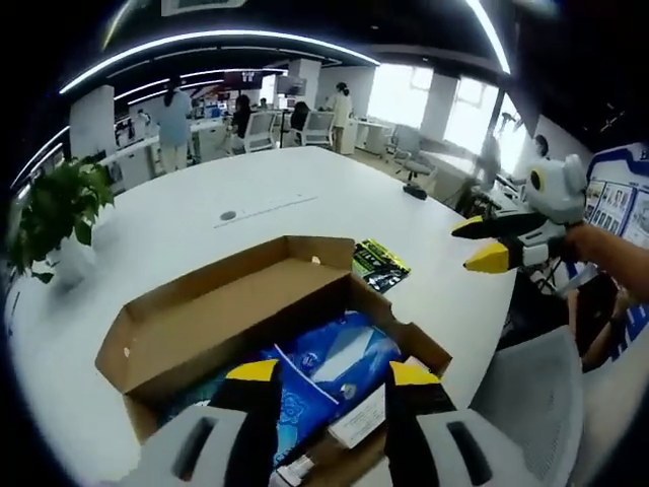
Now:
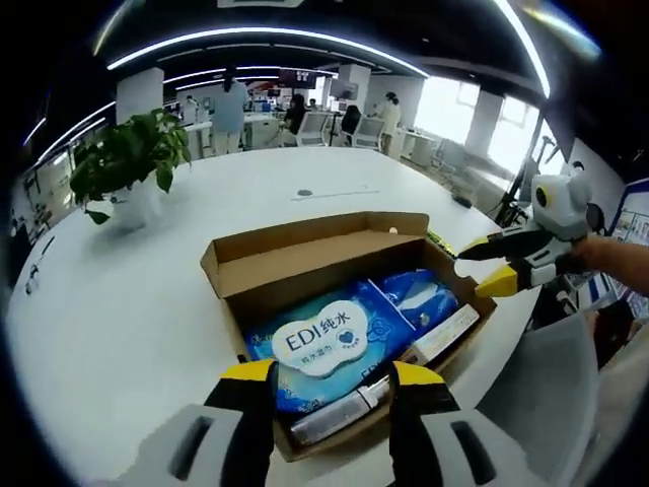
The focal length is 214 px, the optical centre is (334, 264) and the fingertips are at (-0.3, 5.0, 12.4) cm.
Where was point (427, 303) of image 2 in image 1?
[350, 370]
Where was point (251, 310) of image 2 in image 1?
[158, 396]
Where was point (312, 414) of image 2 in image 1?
out of view
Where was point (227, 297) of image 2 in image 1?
[129, 392]
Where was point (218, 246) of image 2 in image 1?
[132, 308]
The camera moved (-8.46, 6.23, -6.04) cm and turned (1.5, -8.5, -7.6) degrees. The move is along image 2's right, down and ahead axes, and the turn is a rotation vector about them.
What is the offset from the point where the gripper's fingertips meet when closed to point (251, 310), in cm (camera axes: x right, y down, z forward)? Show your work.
Same point in image 1: (158, 396)
Lens distortion: too large to triangulate
Depth: about 20.5 cm
Right of the camera: about -8.5 cm
Down from the camera: about 4.8 cm
From the fingertips = (right, down, depth) - fingertips = (-8.5, 4.8, 20.5) - (-0.3, 5.0, 12.4) = (-8.2, -0.2, 8.1) cm
Between the fingers? no
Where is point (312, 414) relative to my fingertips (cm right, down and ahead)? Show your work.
Same point in image 1: out of view, so can't triangulate
Depth: about 16.4 cm
Right of the camera: about -2.0 cm
Down from the camera: about 14.0 cm
From the fingertips = (right, down, depth) - fingertips = (-2.0, 14.0, 16.4) - (-0.3, 5.0, 12.4) = (-1.7, 9.0, 4.0) cm
Between the fingers? no
